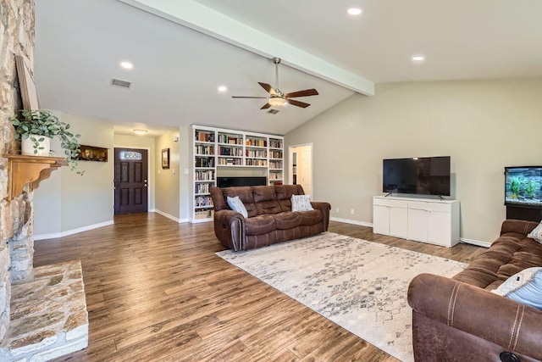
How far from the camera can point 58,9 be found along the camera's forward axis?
280 centimetres

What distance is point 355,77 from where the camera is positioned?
5074 millimetres

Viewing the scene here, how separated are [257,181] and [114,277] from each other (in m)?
4.86

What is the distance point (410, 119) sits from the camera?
5.17 meters

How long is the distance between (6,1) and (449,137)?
18.8 ft

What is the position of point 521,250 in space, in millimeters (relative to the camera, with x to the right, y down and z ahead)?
(2397, 665, 2502)

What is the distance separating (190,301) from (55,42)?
11.6 ft

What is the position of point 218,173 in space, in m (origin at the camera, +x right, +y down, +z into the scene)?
(-1.40, -0.20, 7.01)

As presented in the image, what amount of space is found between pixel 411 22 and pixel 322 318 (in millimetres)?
3031

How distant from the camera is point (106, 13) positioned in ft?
9.59

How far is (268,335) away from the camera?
1.97 m

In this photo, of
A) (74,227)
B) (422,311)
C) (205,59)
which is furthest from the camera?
(74,227)

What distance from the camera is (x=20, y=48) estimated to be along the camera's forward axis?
2033 millimetres

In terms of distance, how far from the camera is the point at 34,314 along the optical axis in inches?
76.9

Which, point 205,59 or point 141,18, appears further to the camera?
point 205,59

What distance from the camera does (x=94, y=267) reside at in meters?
3.35

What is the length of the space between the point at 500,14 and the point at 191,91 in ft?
14.3

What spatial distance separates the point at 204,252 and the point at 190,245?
49 cm

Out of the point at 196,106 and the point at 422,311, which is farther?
the point at 196,106

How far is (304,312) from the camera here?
89.8 inches

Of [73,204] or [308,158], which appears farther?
[308,158]

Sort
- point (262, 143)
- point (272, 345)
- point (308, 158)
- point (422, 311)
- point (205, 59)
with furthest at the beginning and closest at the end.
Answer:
point (308, 158) → point (262, 143) → point (205, 59) → point (272, 345) → point (422, 311)

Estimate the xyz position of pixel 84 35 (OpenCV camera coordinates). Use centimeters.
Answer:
(-228, -178, 319)
